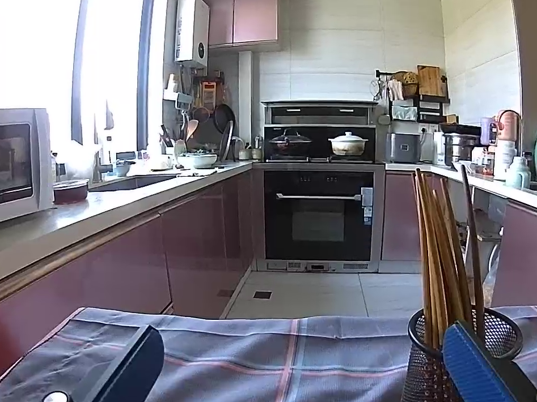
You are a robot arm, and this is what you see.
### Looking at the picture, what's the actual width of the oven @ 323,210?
0.82 metres.

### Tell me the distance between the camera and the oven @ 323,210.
2.42 metres.

